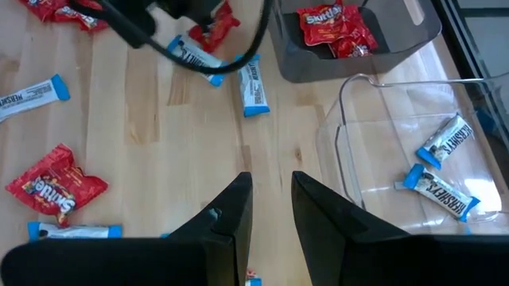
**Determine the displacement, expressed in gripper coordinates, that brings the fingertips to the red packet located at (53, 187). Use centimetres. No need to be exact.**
23 centimetres to the left / 9 centimetres down / 15 centimetres forward

